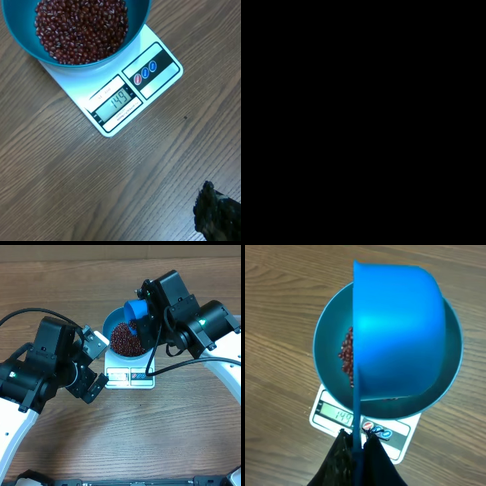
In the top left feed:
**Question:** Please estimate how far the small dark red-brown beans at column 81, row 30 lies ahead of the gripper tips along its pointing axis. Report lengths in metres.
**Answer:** It's 0.238 m.

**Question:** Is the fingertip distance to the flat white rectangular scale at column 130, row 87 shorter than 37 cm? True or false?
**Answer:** True

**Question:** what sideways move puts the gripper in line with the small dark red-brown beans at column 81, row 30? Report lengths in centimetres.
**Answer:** Estimate: 2.0 cm left.

